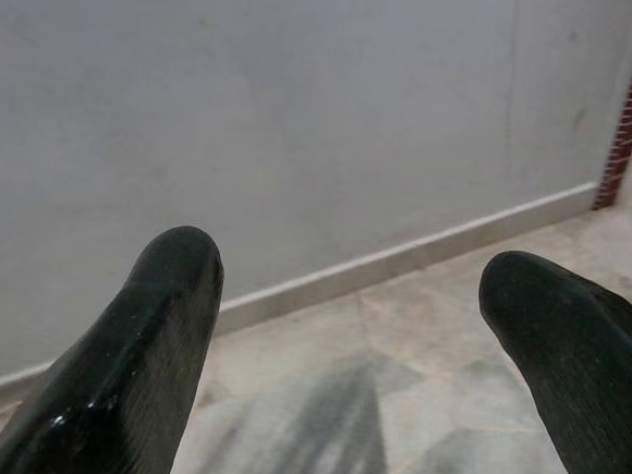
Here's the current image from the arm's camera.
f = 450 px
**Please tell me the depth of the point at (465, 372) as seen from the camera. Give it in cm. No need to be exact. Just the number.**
86

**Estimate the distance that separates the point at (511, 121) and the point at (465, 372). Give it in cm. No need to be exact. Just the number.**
52

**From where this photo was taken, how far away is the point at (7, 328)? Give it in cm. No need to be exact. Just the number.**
89

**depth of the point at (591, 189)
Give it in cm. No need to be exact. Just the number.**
108

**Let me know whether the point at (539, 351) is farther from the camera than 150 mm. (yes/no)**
no

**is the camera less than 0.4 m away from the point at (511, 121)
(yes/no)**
no

